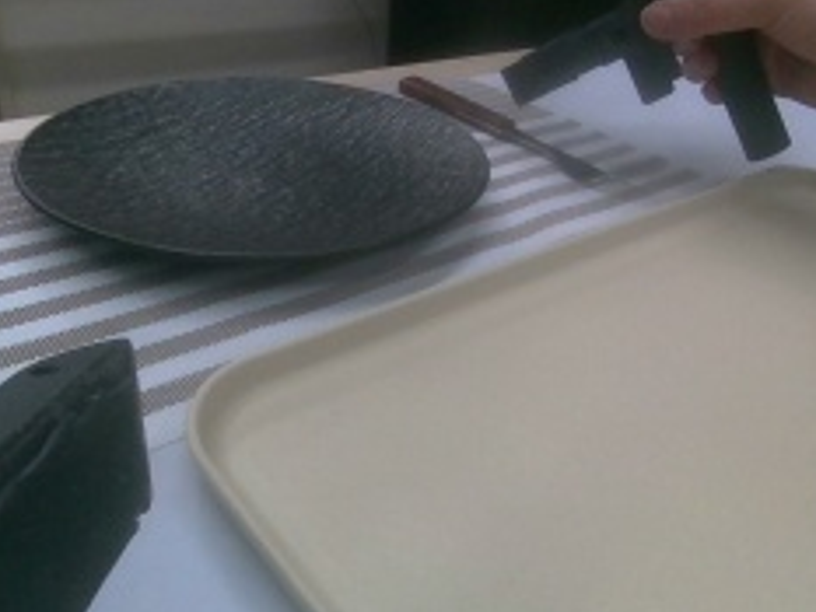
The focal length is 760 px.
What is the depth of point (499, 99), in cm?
51.8
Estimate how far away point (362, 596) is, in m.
0.181
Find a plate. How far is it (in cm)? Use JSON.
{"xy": [250, 166], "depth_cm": 37.3}
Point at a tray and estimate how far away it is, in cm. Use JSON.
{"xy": [667, 424], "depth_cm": 24.4}
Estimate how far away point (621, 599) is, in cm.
18.7
